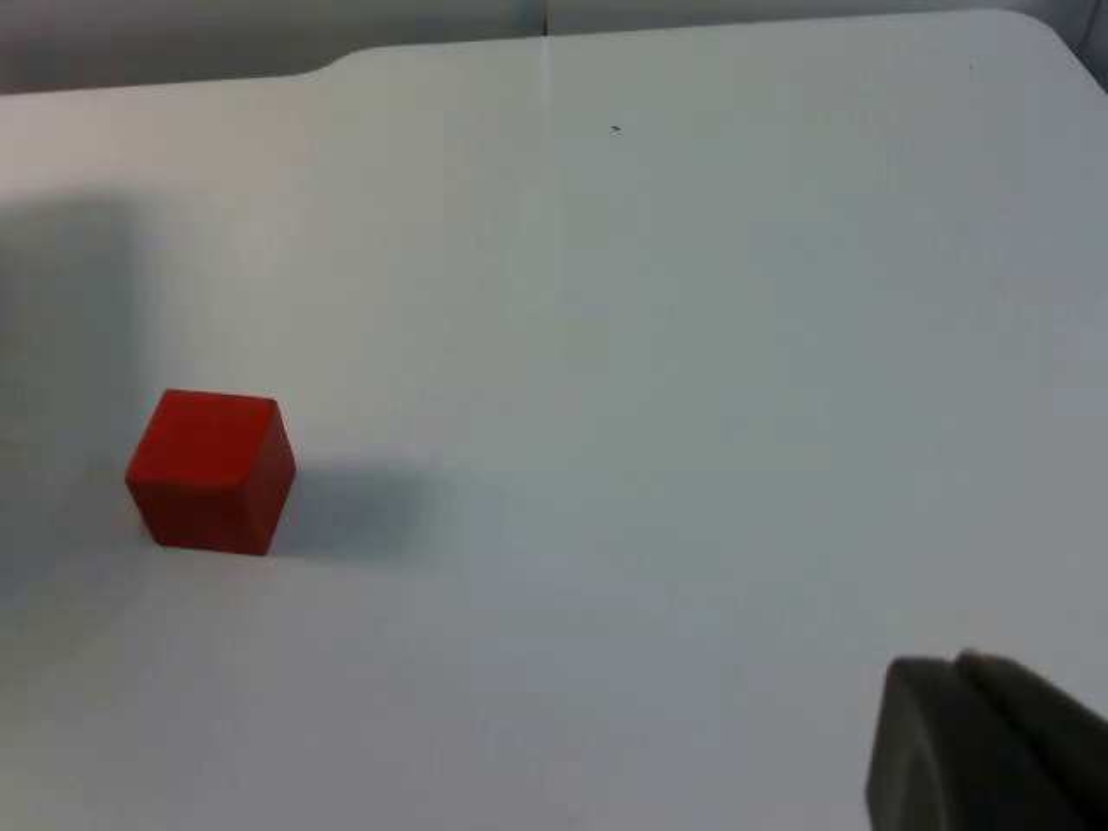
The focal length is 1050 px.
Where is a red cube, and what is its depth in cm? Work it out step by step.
Pixel: (210, 473)
Edge pixels: (130, 463), (293, 479)
Size in pixels = √((293 - 130)² + (479 - 463)²) = 164 px
Physical size ≈ 7.2 cm
Depth = focal length × physical size / size in pixels = 1050 × 7.2 / 164 = 46.1 cm
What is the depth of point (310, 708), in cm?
41.0
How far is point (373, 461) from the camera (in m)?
0.491
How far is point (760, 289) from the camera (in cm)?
56.5
